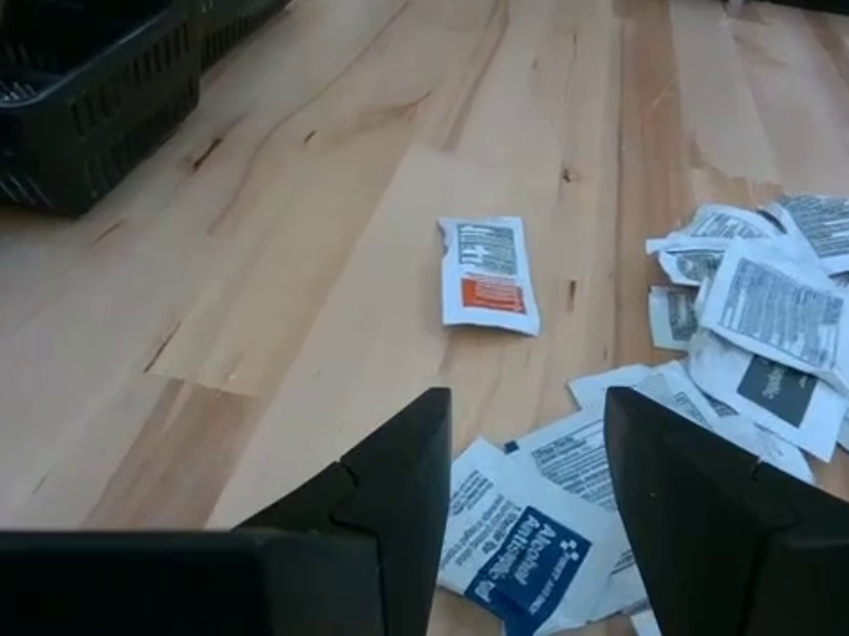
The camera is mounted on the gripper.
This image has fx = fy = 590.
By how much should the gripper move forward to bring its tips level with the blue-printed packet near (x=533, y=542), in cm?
Approximately 1.6 cm.
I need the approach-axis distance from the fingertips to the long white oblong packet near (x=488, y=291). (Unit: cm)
Approximately 9.6 cm.
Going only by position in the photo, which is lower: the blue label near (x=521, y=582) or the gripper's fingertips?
The blue label near (x=521, y=582).
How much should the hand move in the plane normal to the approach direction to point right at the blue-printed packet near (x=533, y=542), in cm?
0.3 cm to the right / 4.3 cm down.
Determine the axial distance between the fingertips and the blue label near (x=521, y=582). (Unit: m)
Approximately 0.008 m.
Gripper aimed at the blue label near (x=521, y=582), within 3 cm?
Nope.
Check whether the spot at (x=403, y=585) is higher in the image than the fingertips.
Nope.
